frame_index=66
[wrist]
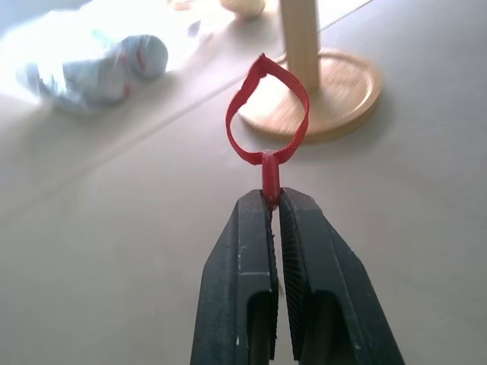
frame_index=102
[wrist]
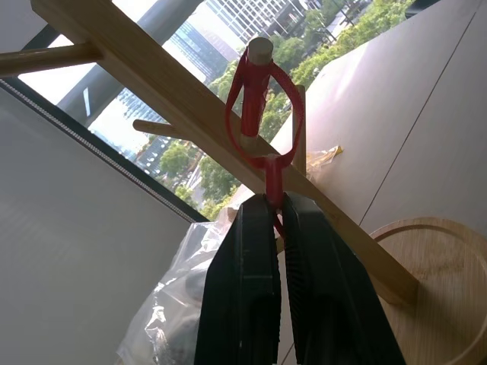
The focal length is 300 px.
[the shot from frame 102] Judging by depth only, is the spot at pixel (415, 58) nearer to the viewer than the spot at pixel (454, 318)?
No

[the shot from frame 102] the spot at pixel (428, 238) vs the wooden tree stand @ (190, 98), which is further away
The spot at pixel (428, 238)

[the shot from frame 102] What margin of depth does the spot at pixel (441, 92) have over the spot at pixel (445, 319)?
177 millimeters

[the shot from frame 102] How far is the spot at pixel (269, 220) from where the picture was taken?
78 millimeters

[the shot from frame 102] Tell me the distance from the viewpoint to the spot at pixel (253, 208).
84 millimeters

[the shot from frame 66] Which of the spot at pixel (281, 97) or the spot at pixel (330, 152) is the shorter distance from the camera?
The spot at pixel (330, 152)

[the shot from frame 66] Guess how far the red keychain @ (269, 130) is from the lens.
261 millimeters

